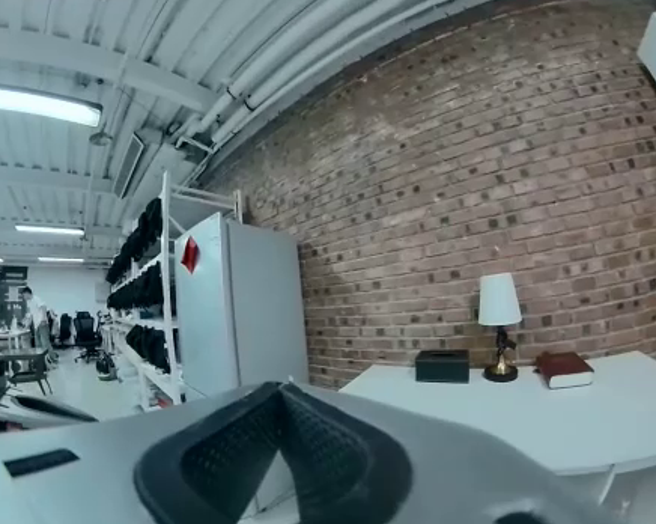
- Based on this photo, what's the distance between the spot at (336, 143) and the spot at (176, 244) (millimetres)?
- Around 1097 millimetres.
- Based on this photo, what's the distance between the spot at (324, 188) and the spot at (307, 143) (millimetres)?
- Around 365 millimetres.
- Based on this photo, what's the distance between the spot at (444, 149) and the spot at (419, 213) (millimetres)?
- Around 320 millimetres.
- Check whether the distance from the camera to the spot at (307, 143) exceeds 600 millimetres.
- Yes
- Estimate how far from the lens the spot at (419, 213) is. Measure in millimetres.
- Approximately 1050 millimetres.
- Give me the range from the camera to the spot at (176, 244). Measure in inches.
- Approximately 42.7 inches.
